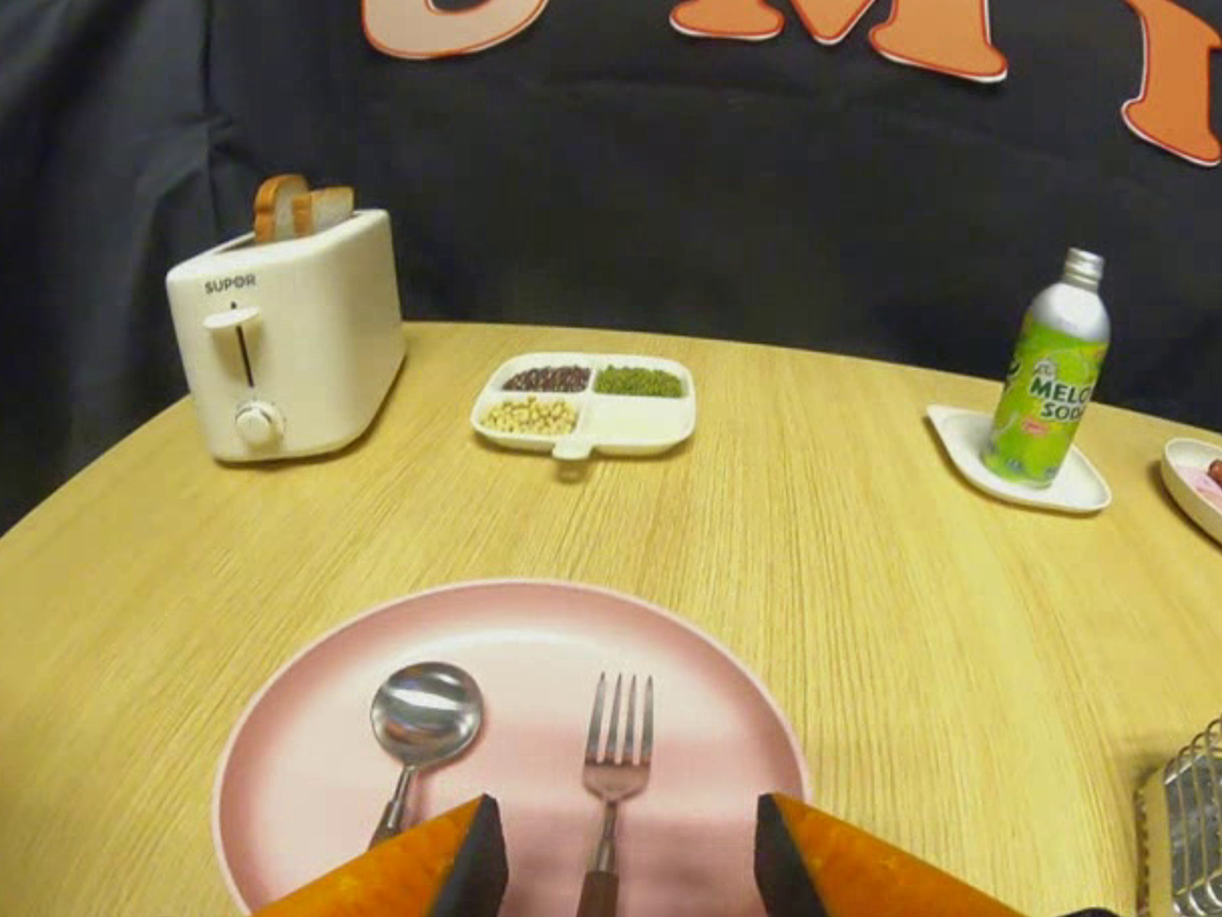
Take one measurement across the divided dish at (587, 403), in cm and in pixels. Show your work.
Physical size ≈ 16.6 cm
Opposite edges: (473, 407), (696, 407)
Apparent size = 696 − 473 = 223 px
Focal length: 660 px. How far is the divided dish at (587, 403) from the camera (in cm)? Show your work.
Distance = focal length × physical size / apparent size = 660 × 16.6 / 223 = 49.1 cm
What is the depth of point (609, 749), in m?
0.239
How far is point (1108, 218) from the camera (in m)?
0.534
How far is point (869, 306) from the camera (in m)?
0.688
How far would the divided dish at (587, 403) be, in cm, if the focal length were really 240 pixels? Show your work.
Distance = focal length × physical size / apparent size = 240 × 16.6 / 223 = 17.9 cm
